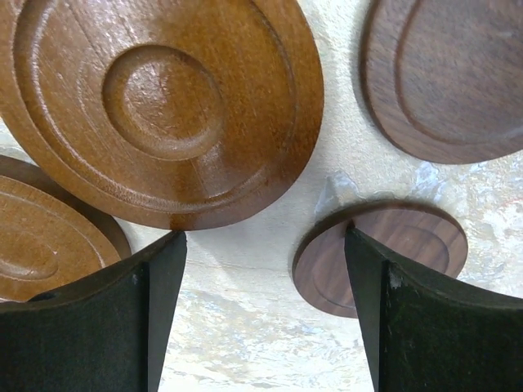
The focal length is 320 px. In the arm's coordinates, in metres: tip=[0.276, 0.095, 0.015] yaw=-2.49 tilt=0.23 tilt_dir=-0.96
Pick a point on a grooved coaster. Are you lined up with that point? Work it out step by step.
Grooved coaster: pixel (172, 112)
Where the gripper would land: (264, 223)
Gap right in the image ≈ -0.032 m
Gap up in the image ≈ 0.058 m
Image right, in the arm's axes = (cos(yaw), sin(yaw)) = (cos(-2.49), sin(-2.49)) = (-0.795, -0.606)
Image up, in the arm's axes = (-sin(yaw), cos(yaw)) = (0.606, -0.795)
Move = gap right × image right + gap up × image up = -0.032 × (-0.795, -0.606) + 0.058 × (0.606, -0.795) = (0.061, -0.027) m
Target = tip + move = (0.276, 0.095) + (0.061, -0.027) = (0.337, 0.068) m
Distance to move = √(0.061² + (-0.027)²) = 0.067 m
Lined up (within 0.02 m)? 0.067 ≥ 0.02, so no
